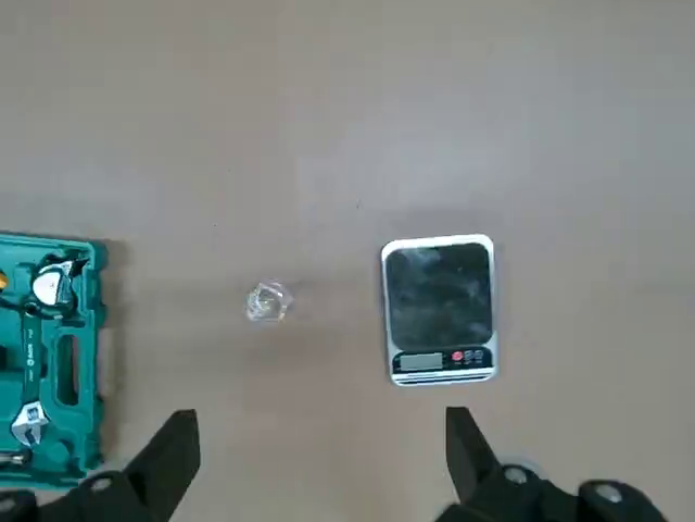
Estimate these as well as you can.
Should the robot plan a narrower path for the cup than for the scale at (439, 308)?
Yes.
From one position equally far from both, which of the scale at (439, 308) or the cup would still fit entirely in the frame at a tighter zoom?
The cup.
